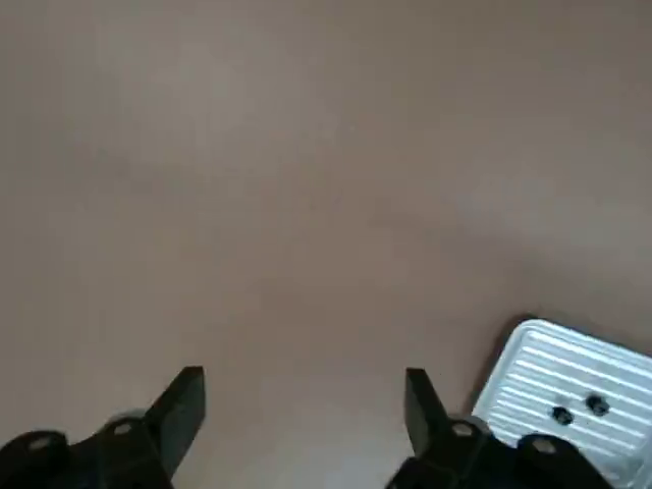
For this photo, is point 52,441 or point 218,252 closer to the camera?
point 52,441
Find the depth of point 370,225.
478 mm
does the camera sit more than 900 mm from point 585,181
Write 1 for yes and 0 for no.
0
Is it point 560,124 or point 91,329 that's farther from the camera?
point 91,329
